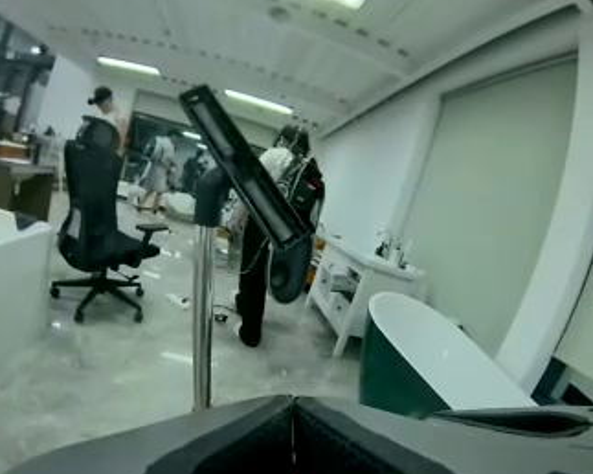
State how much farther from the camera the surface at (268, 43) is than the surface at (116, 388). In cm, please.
around 233 centimetres
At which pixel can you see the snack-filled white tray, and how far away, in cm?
I don't see a snack-filled white tray.
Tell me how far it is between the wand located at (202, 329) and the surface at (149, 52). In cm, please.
around 529 centimetres
